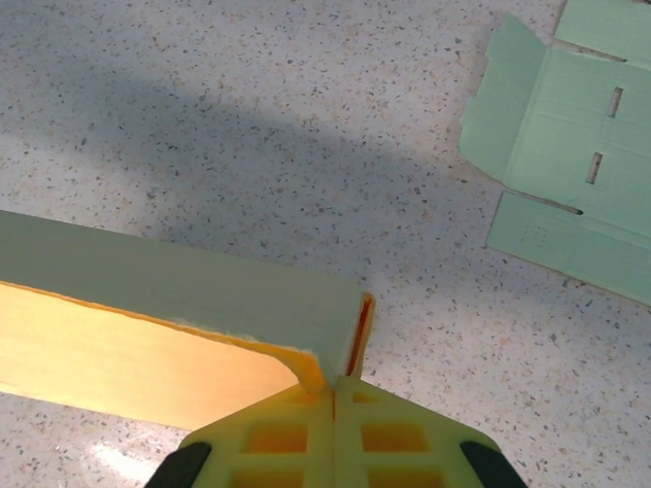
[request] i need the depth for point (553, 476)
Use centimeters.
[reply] approx. 20.5 centimeters
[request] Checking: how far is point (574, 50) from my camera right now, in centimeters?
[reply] approx. 25.1 centimeters
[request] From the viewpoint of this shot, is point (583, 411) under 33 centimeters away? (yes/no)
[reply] yes
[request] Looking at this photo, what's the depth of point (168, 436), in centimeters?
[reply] approx. 22.7 centimeters
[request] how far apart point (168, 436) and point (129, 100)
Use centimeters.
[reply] approx. 21.7 centimeters
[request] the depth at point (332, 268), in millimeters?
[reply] approx. 238 millimeters
